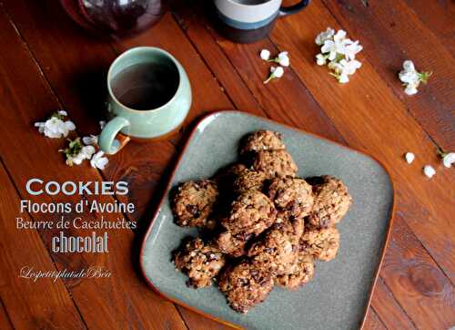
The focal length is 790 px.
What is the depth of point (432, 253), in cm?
83.3
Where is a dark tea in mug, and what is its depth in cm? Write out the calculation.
Pixel: (146, 85)
Edges: (112, 90), (178, 80)
Size in the image = √((178 − 112)² + (90 − 80)²) = 67 px
True size ≈ 6.7 cm
Distance = focal length × true size / size in the image = 790 × 6.7 / 67 = 79.0 cm
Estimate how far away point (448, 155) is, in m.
0.849
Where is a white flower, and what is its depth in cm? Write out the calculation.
Pixel: (55, 128)
Edges: (35, 126), (75, 128)
Size in the image = √((75 − 35)² + (128 − 126)²) = 40 px
True size ≈ 4.1 cm
Distance = focal length × true size / size in the image = 790 × 4.1 / 40 = 81.0 cm
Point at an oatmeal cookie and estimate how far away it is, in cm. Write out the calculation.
Pixel: (278, 248)
Edges: (260, 268), (302, 220)
Size in the image = √((302 − 260)² + (268 − 220)²) = 64 px
True size ≈ 6.1 cm
Distance = focal length × true size / size in the image = 790 × 6.1 / 64 = 75.3 cm
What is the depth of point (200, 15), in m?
0.872
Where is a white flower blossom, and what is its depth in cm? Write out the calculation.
Pixel: (338, 54)
Edges: (325, 31), (348, 80)
Size in the image = √((348 − 325)² + (80 − 31)²) = 54 px
True size ≈ 5.9 cm
Distance = focal length × true size / size in the image = 790 × 5.9 / 54 = 86.3 cm
